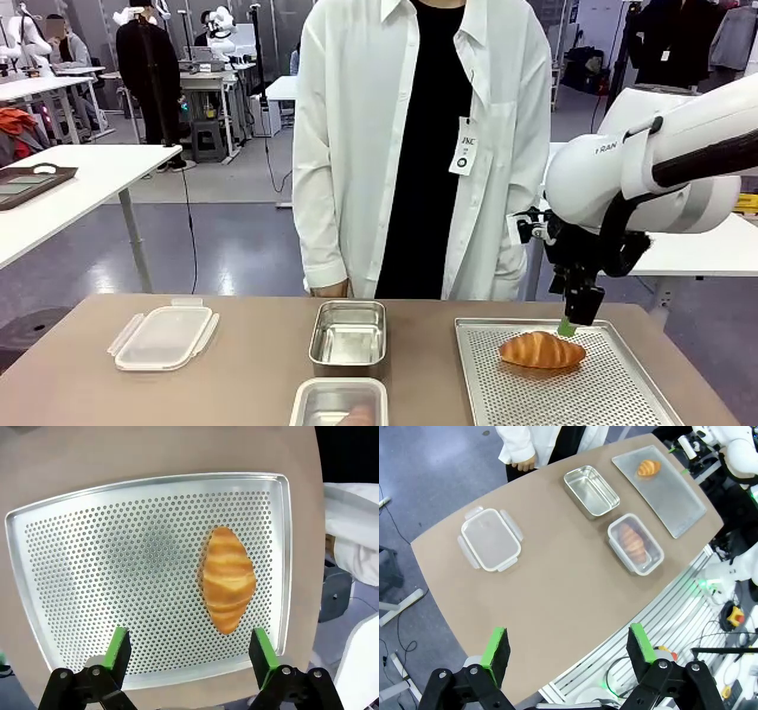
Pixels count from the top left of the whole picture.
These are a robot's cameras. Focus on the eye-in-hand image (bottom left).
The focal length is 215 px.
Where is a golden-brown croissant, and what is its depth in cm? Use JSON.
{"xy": [228, 578], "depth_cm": 24.6}
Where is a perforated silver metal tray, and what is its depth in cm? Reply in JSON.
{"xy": [118, 574], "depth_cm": 27.0}
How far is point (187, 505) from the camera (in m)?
0.263
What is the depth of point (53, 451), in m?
0.214
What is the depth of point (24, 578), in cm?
24.6
